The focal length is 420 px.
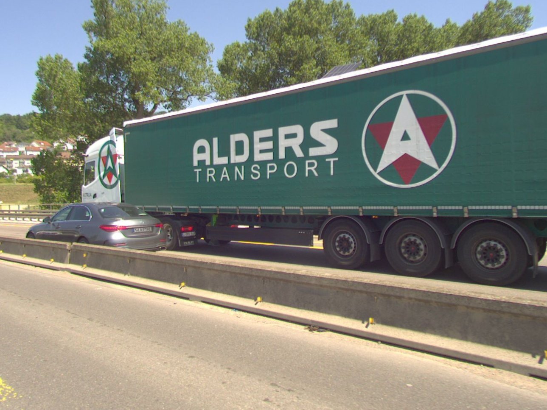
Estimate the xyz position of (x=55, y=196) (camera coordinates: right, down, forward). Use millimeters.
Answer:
(-22928, -928, 43462)

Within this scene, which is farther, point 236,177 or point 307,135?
point 236,177

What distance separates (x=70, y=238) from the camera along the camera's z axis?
9.73m

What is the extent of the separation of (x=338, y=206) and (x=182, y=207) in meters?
5.16

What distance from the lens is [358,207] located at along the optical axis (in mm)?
8511

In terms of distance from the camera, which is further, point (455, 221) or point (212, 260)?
point (212, 260)

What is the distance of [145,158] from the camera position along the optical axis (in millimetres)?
12779

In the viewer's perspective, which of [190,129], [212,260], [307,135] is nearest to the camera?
[307,135]

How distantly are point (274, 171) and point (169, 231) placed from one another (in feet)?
9.02

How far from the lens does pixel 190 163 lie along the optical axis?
11560 millimetres

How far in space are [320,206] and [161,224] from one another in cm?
353

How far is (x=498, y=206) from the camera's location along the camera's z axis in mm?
7023

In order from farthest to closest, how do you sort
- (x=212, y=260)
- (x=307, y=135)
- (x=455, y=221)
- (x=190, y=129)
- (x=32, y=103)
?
(x=32, y=103) → (x=190, y=129) → (x=212, y=260) → (x=307, y=135) → (x=455, y=221)

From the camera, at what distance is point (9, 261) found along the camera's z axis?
10.3m

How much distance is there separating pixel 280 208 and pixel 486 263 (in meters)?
4.55

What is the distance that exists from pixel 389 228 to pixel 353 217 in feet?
2.65

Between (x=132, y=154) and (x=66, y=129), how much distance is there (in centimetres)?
3779

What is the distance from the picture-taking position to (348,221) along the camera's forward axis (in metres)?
9.22

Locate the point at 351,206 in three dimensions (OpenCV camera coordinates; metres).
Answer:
(1.55, 0.03, 8.61)

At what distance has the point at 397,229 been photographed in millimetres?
8582

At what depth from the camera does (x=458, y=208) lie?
7408 mm

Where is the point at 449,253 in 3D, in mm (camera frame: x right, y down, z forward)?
(3031, 810, 7506)
